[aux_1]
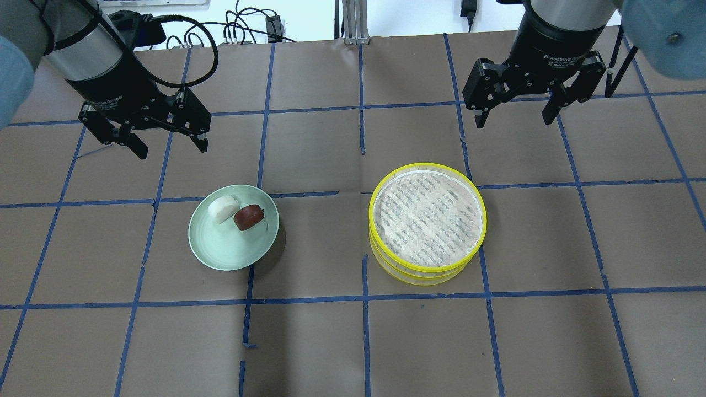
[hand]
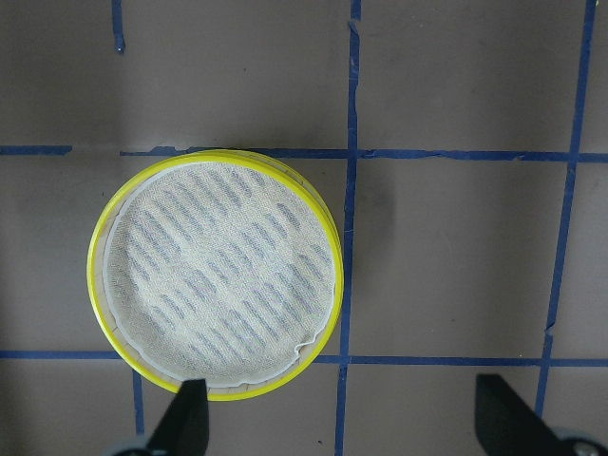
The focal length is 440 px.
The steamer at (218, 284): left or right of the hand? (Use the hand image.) left
